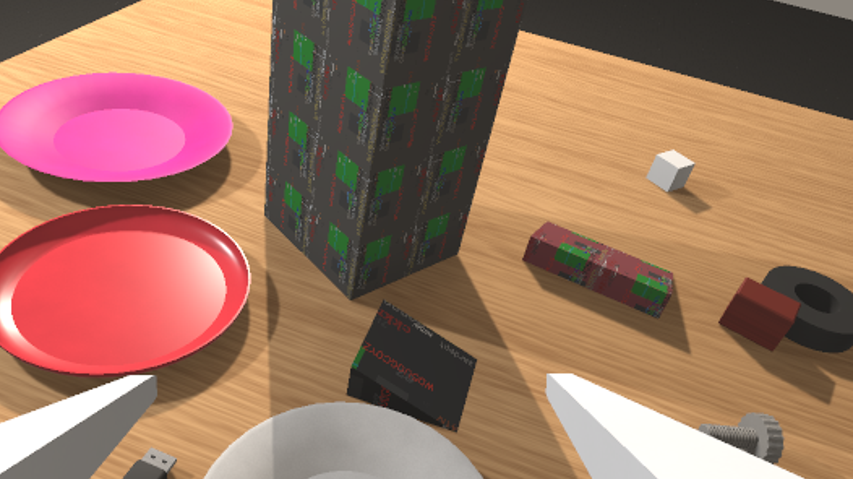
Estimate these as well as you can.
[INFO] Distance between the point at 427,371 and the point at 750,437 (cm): 18 cm
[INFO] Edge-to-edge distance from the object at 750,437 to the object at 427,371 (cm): 13 cm
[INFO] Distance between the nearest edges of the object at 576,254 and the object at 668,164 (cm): 12 cm
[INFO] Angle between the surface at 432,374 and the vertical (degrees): 70 degrees
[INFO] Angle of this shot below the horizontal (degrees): 36 degrees
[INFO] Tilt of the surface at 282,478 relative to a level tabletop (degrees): 30 degrees
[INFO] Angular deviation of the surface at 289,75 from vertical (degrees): 0 degrees
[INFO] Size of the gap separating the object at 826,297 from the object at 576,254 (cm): 6 cm
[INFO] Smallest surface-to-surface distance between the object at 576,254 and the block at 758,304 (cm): 4 cm
